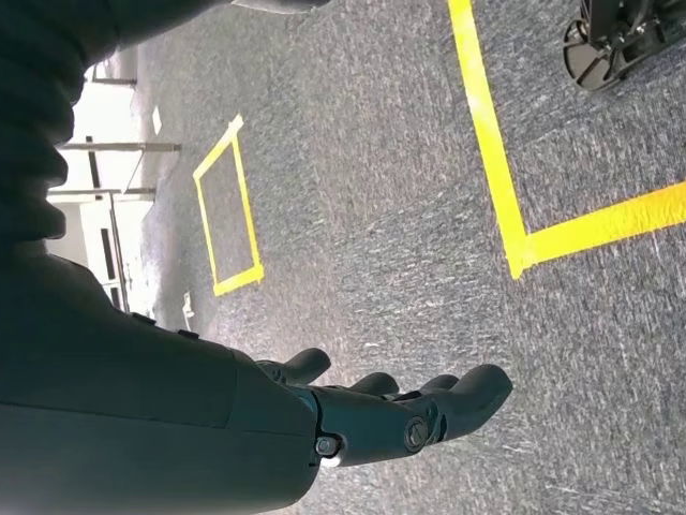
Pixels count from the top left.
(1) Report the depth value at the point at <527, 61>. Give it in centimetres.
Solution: 30.6 centimetres
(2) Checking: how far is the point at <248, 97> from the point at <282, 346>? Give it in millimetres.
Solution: 399 millimetres
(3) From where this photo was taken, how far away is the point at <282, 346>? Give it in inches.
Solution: 29.1 inches
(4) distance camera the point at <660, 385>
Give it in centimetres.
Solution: 25.3 centimetres
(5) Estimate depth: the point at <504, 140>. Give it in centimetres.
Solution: 33.1 centimetres
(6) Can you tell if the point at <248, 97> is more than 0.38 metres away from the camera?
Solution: yes
